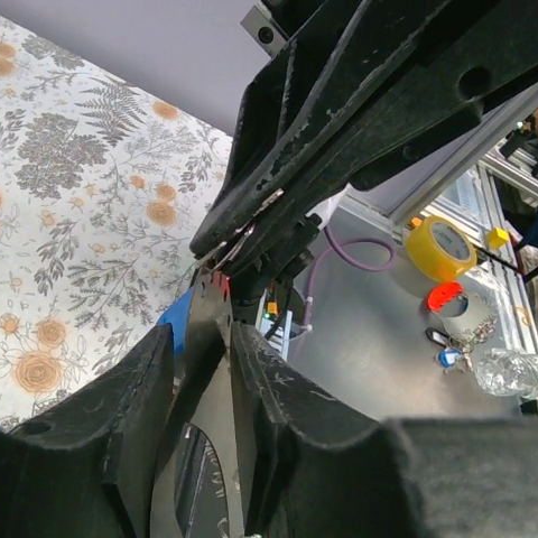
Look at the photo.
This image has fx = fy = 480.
How wide do my fingers need to spread to hold the yellow tape roll (mm)? Format: JSON
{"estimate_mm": 99}

From the camera, how far is the yellow tape roll (mm)? Format: JSON
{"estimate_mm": 745}

Tell me the distance from the camera to the bottle. Answer in mm. Format: JSON
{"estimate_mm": 650}

